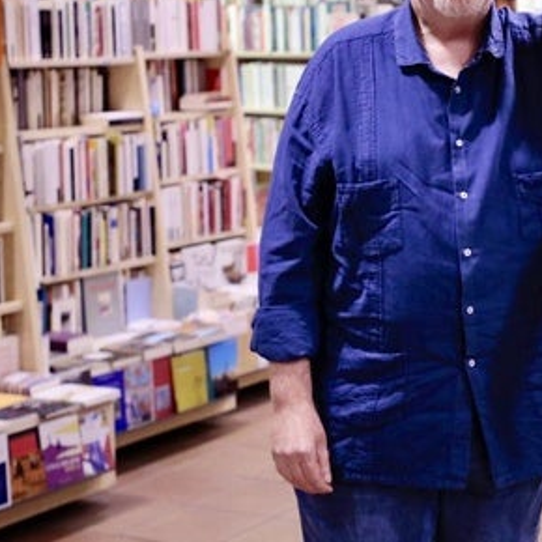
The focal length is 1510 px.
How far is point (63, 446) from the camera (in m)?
5.289
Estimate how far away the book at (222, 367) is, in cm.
639.8
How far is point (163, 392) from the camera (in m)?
6.082
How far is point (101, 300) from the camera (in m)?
6.402
